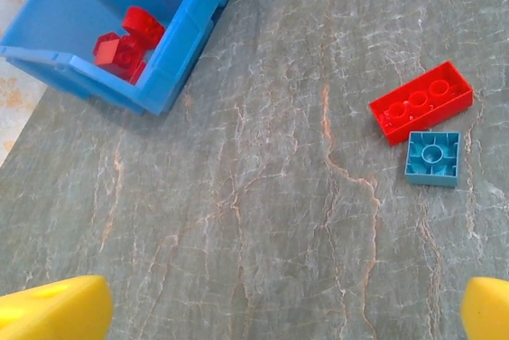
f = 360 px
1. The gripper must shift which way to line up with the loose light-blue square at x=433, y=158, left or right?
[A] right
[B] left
A
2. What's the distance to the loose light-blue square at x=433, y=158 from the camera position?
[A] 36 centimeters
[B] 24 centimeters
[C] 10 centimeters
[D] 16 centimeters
B
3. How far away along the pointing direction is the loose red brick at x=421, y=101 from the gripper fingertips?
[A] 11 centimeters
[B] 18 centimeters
B
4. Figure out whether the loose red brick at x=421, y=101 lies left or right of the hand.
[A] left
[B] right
B
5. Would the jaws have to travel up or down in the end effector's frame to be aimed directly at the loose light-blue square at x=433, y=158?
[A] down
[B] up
A
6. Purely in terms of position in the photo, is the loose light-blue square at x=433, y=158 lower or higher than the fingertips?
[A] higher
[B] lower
A
